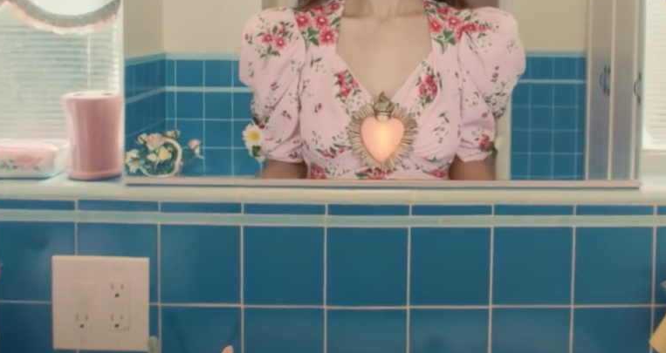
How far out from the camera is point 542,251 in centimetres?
114

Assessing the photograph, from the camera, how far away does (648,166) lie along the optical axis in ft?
3.81

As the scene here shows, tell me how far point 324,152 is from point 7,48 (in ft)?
1.53

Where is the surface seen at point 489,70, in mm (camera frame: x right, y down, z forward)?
(190, -130, 1128)

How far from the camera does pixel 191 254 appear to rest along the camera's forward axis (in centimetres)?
117

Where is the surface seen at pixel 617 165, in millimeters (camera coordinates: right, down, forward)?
(352, -14, 1141)

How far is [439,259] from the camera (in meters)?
1.15

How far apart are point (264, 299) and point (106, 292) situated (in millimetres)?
193

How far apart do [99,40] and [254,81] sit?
23 centimetres

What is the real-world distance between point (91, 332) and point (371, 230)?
1.21 feet

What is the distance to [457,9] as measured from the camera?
3.70 feet

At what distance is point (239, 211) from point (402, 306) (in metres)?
0.23

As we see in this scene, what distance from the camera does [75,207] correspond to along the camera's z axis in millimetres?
1184

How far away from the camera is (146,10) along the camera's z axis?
117 cm

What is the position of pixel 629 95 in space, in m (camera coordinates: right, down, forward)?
(0.36, -0.10, 1.13)

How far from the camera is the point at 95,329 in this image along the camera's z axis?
119 centimetres

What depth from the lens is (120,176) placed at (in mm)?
1216

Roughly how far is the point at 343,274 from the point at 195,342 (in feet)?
0.66
